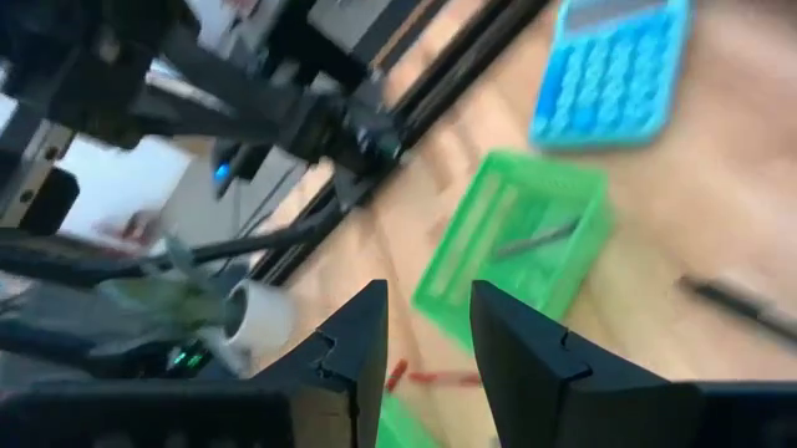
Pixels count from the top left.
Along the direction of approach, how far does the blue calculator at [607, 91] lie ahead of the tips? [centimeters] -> 24.0 cm
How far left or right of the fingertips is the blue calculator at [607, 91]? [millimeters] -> right by 157 mm
